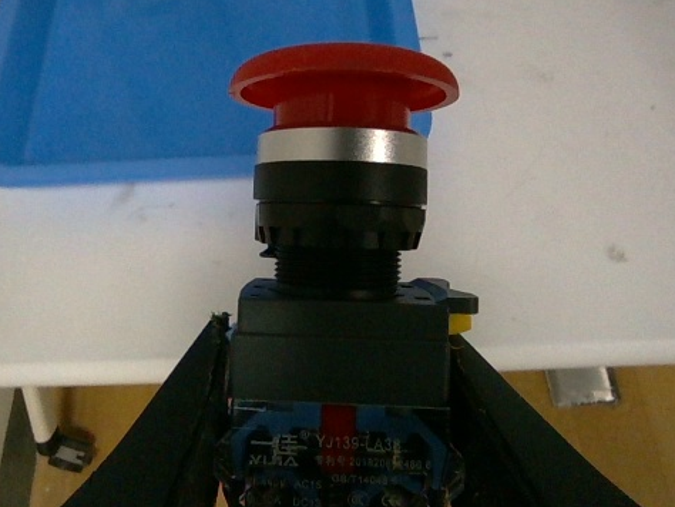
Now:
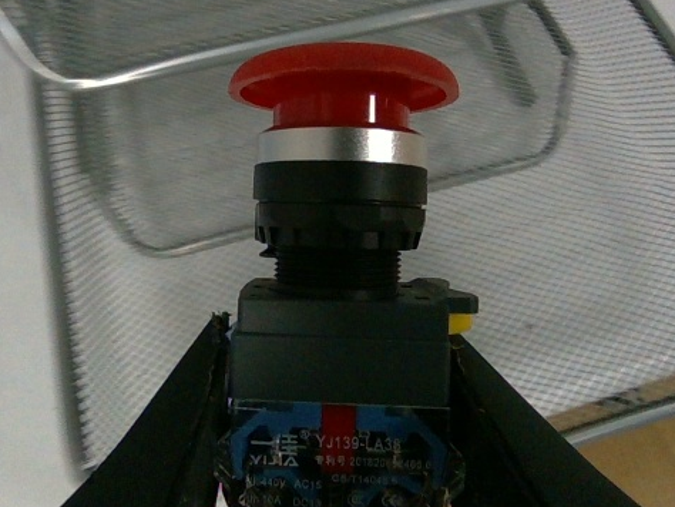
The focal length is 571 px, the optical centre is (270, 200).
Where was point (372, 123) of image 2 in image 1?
moved
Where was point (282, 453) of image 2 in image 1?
moved
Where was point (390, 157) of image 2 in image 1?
moved
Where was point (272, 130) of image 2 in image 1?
moved
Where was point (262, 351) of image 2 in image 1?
on the gripper
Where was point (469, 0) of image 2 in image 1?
out of view
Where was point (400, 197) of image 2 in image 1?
on the gripper
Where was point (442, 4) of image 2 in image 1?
out of view
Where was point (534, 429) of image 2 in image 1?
on the gripper
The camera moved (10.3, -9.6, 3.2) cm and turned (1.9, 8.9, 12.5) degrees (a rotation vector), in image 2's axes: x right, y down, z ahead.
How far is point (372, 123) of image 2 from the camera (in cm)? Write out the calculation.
Same point in image 1: it moved, so can't triangulate
Depth by eye ≈ 8.3 cm
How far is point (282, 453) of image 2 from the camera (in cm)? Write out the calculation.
Same point in image 1: it moved, so can't triangulate
Depth by eye ≈ 7.9 cm
